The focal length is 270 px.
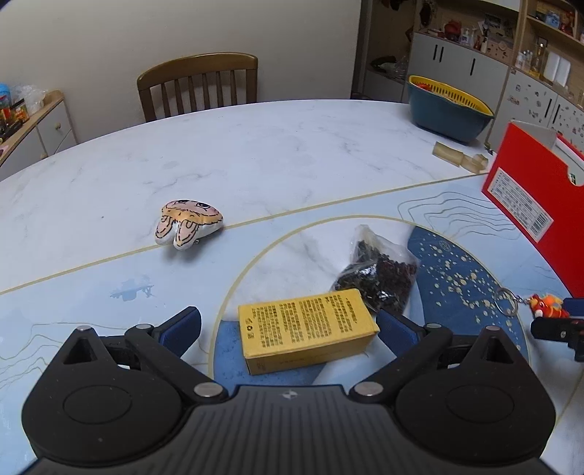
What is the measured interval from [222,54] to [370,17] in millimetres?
2371

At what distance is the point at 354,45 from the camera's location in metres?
1.006

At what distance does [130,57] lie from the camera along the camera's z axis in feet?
2.305

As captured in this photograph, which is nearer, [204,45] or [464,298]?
[464,298]

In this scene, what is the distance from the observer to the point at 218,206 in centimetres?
24.6

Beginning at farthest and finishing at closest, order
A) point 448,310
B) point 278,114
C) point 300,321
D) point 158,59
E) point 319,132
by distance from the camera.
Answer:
point 158,59, point 278,114, point 319,132, point 448,310, point 300,321

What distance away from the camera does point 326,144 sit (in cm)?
33.8

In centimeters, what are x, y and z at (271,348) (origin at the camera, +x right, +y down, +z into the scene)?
(-0.9, 5.2, 12.8)

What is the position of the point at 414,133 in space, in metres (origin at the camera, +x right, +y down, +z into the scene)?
(0.211, -0.185, 0.399)

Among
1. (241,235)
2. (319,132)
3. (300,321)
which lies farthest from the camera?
(319,132)

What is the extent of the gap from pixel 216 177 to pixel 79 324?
0.650 ft

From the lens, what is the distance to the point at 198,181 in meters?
0.273

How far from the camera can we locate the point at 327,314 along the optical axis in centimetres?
14.2

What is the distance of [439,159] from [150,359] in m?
0.406

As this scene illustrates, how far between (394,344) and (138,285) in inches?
7.00

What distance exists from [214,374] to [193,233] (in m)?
0.099

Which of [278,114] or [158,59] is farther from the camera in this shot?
[158,59]

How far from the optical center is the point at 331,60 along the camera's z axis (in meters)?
1.036

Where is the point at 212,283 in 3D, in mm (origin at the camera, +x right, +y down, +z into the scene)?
(-54, 29, 189)

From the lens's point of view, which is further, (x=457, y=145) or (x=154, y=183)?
(x=457, y=145)

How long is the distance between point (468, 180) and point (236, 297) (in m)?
0.335

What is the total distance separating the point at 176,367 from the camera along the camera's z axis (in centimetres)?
7.0

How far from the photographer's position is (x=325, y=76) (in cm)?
108.9
